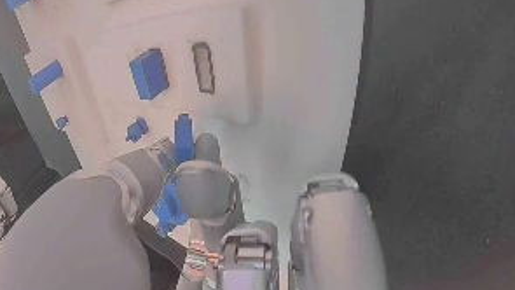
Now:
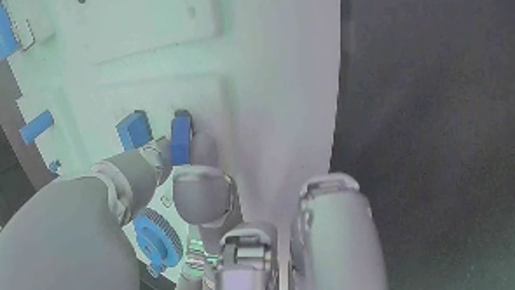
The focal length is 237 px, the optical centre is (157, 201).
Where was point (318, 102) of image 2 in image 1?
[345, 35]
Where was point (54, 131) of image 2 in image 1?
[63, 83]
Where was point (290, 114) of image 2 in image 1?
[315, 47]
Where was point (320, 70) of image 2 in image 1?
[347, 1]
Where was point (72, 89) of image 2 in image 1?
[83, 35]
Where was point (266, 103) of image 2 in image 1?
[290, 36]
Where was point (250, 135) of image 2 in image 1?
[272, 71]
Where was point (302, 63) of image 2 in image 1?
out of view
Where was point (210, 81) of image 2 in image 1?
[231, 10]
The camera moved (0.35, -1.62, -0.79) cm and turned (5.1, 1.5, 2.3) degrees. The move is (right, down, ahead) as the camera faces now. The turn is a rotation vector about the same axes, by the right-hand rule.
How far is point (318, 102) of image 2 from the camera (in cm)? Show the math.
Same point in image 1: (345, 35)
Lens distortion: too large to triangulate
Depth: about 8.2 cm
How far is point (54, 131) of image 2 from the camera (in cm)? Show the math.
Same point in image 1: (63, 83)
Lens distortion: too large to triangulate
Depth: about 26.1 cm
